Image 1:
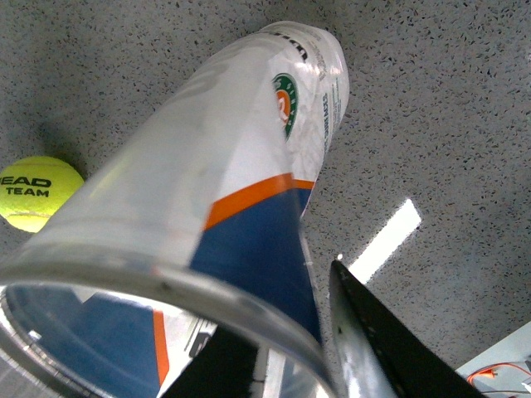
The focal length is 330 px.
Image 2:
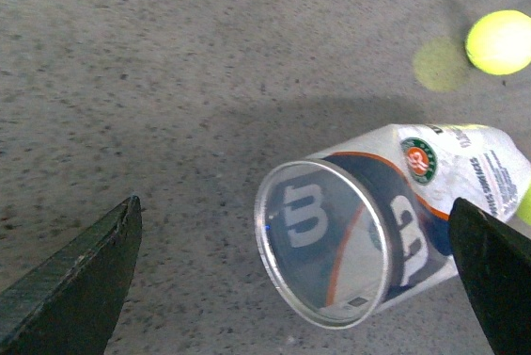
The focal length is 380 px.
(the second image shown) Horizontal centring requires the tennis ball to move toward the left.
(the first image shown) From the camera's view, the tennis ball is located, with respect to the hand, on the left.
